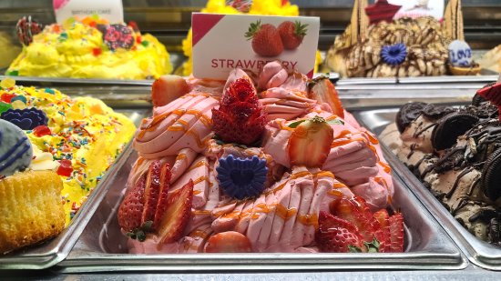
[request] What's the whole strawberry at pixel column 240, row 115's width? Use meters.
[reply] 0.038 meters
[request] i need the depth for the sliced strawberry at pixel column 151, row 192
Use meters.
[reply] 0.531 meters
[request] From where this photo was taken, how far away is the whole strawberry at pixel column 240, row 115? Use meters.
[reply] 0.547 meters
